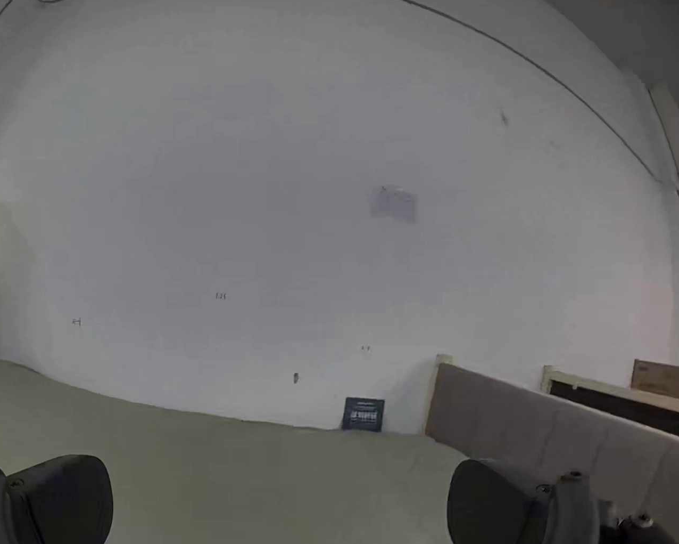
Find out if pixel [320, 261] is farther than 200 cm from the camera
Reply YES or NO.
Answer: NO.
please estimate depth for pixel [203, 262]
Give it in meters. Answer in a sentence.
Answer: Pixel [203, 262] sits 1.100 m from the camera.
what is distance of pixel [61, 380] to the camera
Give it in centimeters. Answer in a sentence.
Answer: Along the camera's viewing axis, pixel [61, 380] is 86.8 cm out.
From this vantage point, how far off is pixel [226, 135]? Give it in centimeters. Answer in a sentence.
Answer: The depth of pixel [226, 135] is 118.8 cm.
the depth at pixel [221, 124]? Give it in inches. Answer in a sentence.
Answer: From the lens, pixel [221, 124] is about 46.8 in away.
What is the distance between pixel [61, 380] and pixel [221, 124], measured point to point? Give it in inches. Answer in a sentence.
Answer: The estimated distance from pixel [221, 124] to pixel [61, 380] is 53.5 in.
